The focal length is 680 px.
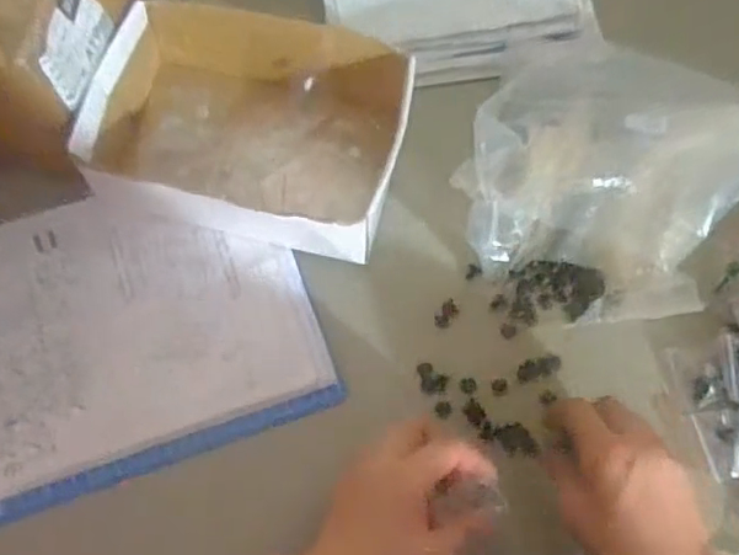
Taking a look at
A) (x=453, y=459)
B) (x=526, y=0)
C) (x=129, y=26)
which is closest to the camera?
(x=453, y=459)

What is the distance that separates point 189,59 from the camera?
1.955ft

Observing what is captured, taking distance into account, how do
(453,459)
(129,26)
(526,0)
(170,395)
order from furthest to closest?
(526,0), (129,26), (170,395), (453,459)

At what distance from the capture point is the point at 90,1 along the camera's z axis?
51.4 centimetres

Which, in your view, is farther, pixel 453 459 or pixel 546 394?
pixel 546 394

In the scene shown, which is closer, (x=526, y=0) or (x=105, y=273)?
(x=105, y=273)

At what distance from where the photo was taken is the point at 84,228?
0.545 metres

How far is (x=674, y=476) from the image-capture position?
403 millimetres

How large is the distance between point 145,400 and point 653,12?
604mm

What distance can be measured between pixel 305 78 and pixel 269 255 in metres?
0.150

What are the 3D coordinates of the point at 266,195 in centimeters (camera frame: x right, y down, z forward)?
(-8.3, -6.4, 55.4)

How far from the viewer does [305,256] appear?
1.776 ft

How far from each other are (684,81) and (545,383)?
24.3 cm

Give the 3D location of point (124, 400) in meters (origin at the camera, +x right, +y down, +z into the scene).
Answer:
(-0.181, 0.091, 0.495)

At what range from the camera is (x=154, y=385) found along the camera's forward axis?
0.497 m

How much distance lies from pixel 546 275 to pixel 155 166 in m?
0.326

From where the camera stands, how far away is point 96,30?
0.522 meters

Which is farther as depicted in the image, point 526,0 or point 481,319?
point 526,0

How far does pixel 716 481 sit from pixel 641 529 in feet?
0.441

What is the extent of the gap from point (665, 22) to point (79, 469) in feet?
2.215

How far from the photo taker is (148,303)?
52.4 centimetres

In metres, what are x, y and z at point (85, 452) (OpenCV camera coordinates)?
(-0.206, 0.127, 0.480)

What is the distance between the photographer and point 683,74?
531mm
